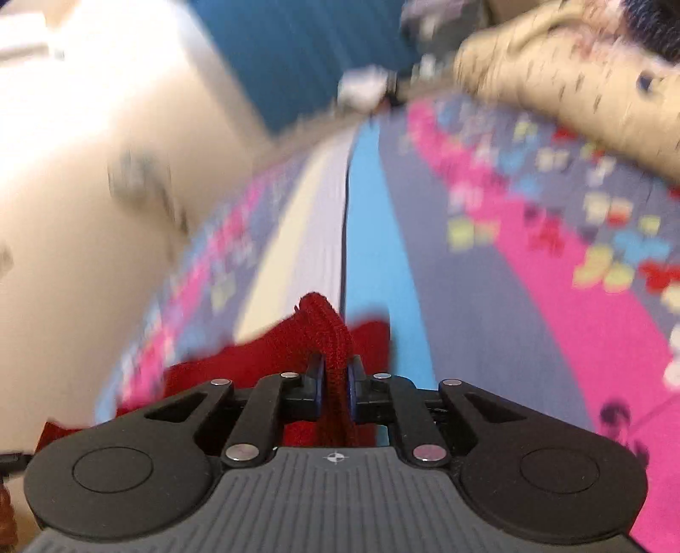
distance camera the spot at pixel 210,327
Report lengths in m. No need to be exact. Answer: about 0.6 m
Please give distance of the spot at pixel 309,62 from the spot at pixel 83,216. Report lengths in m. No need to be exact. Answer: about 2.0 m
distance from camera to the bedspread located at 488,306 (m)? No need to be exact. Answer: about 0.3 m
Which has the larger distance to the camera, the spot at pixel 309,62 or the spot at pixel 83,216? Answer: the spot at pixel 309,62
